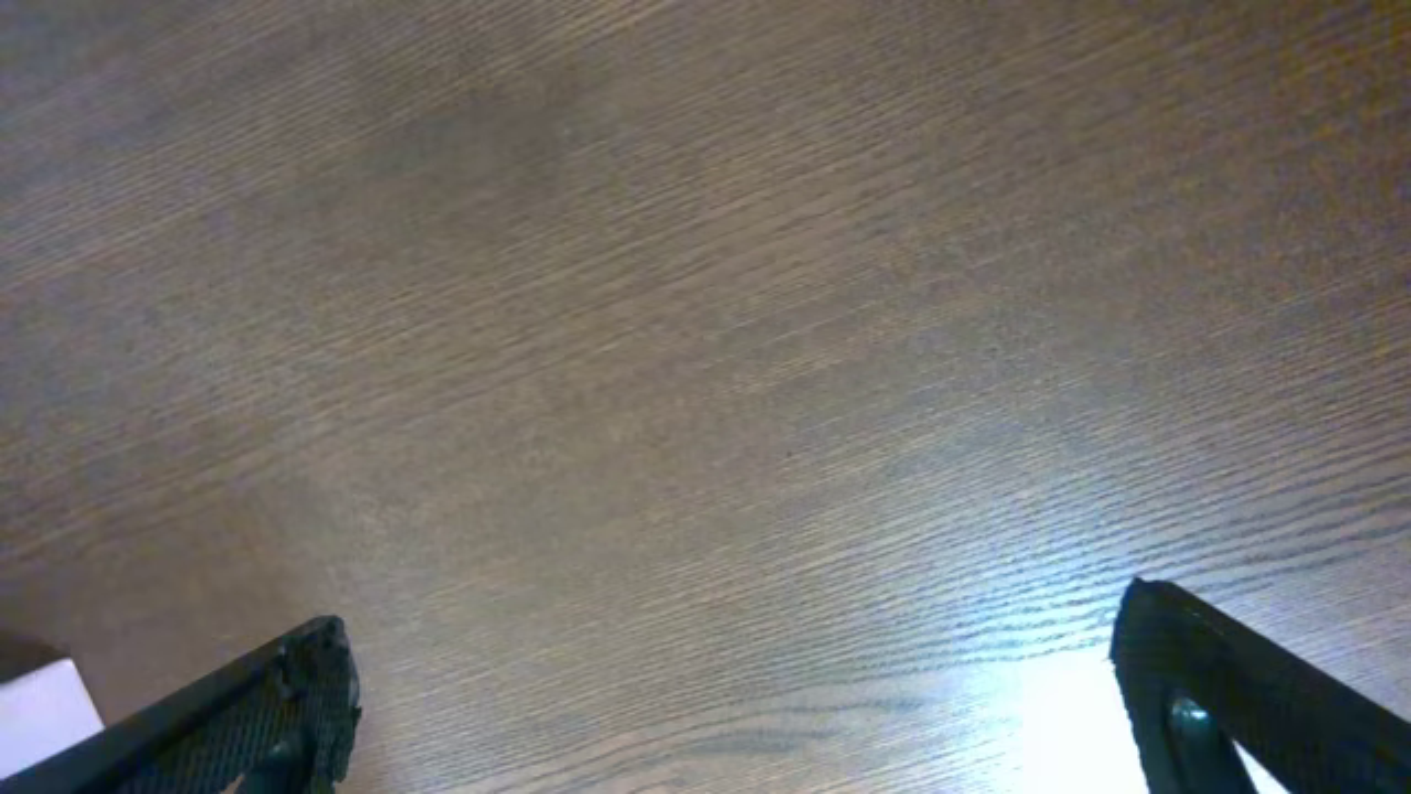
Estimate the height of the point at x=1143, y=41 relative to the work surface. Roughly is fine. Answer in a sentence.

Its height is 0 millimeters.

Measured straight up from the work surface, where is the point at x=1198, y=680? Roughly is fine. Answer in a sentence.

It's 192 millimeters up.

